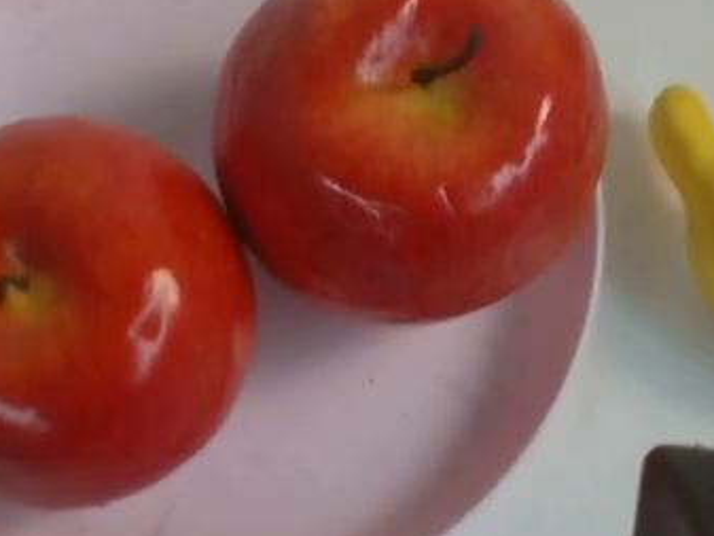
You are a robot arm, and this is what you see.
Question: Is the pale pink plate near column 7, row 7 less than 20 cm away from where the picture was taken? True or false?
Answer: False

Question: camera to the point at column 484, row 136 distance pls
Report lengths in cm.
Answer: 24.1 cm

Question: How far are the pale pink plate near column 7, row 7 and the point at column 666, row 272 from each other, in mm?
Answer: 178 mm

